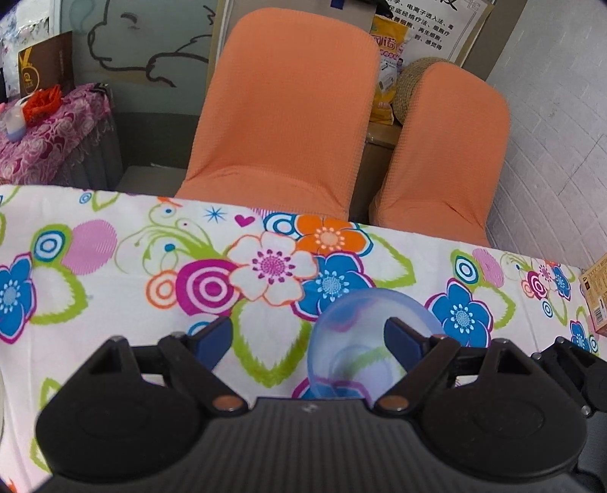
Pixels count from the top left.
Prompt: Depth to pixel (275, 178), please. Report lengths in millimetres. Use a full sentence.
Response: The estimated depth of pixel (275, 178) from the camera is 640 millimetres.

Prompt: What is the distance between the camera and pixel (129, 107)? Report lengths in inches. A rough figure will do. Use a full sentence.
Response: The estimated depth of pixel (129, 107) from the camera is 38 inches.

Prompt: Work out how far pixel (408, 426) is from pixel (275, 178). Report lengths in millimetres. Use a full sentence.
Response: The distance from pixel (408, 426) to pixel (275, 178) is 634 millimetres.

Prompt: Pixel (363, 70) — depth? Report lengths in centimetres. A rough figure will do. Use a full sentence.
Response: In camera coordinates, pixel (363, 70) has a depth of 49 centimetres.

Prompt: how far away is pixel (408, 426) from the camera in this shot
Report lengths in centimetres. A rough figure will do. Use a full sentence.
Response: From the lens, pixel (408, 426) is about 5 centimetres away.

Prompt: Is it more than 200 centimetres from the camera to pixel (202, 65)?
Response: No

